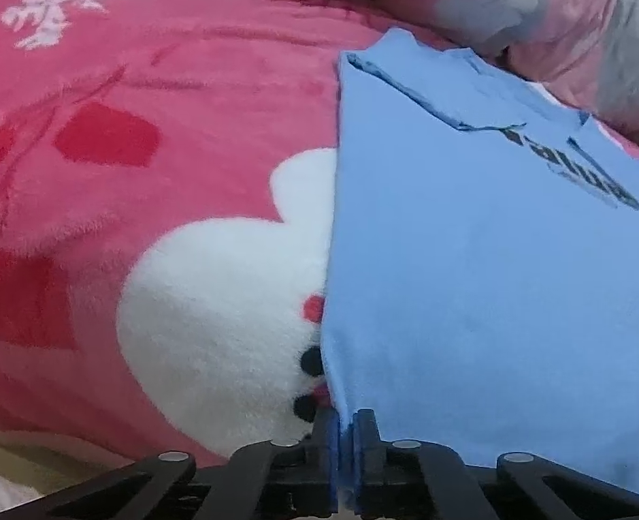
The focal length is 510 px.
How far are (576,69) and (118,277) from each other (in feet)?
2.350

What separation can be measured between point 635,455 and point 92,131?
10.89 inches

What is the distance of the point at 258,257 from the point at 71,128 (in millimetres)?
99

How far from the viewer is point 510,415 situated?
0.177 metres

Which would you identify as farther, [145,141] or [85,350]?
[145,141]

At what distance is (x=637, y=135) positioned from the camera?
69.9 centimetres

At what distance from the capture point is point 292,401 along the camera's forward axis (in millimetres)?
170

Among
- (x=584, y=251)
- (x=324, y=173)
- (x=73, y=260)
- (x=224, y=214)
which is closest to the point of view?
(x=73, y=260)

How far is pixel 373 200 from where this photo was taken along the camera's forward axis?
23.1 centimetres

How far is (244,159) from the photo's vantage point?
0.721ft

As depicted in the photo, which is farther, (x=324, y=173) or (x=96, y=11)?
(x=96, y=11)

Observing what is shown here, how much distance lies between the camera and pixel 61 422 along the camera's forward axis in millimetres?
210

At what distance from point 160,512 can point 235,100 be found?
0.225 meters

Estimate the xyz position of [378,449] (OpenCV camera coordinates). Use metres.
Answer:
(0.013, 0.041, 0.106)

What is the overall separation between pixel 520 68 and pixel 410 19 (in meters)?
0.174

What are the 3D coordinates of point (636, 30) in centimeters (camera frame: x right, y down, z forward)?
(47.1, -36.0, 60.7)

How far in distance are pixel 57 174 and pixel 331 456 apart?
0.467 feet

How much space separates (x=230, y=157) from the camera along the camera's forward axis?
21.6 cm

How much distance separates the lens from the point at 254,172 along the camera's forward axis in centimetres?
21.6

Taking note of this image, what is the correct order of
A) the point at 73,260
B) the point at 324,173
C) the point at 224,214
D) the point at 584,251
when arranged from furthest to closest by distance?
the point at 584,251 → the point at 324,173 → the point at 224,214 → the point at 73,260

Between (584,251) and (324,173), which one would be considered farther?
(584,251)

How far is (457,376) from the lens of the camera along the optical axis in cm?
18.0

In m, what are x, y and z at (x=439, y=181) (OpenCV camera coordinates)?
(0.066, -0.044, 0.276)
